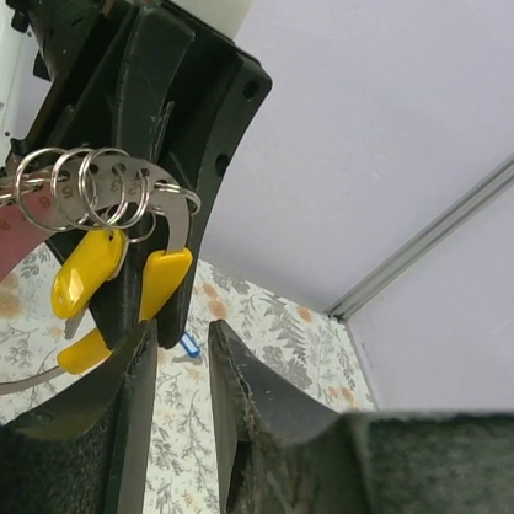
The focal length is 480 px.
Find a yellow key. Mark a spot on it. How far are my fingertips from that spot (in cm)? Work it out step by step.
Where the fingertips would meet: pixel (184, 330), depth: about 14.9 cm
Yellow key: pixel (87, 273), depth: about 17.5 cm
Ahead = object depth - fingertip depth = 17.5 - 14.9 = 2.6 cm
Right of the fingertips: about -3.5 cm
Down from the fingertips: about -1.7 cm
Total distance = sqrt(ahead^2 + right^2 + down^2) = sqrt(2.6^2 + (-3.5)^2 + (-1.7)^2) = 4.7 cm
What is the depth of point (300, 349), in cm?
86.0
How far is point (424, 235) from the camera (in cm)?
93.7
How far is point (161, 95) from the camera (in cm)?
17.6
